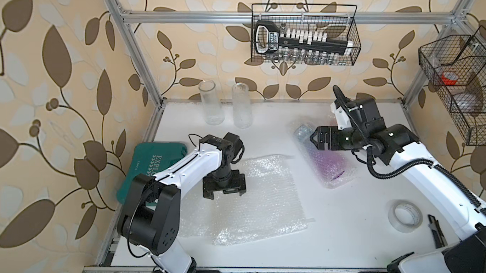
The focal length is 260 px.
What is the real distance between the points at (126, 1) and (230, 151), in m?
0.687
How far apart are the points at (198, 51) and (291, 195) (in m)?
0.678
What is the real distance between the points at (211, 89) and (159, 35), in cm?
29.4
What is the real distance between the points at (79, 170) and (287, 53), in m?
0.732
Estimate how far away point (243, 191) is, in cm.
79.8
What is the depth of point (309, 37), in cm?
83.9
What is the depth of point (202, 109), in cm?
109.6
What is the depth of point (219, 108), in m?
1.112
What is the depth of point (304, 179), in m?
0.970
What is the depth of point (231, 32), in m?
1.001
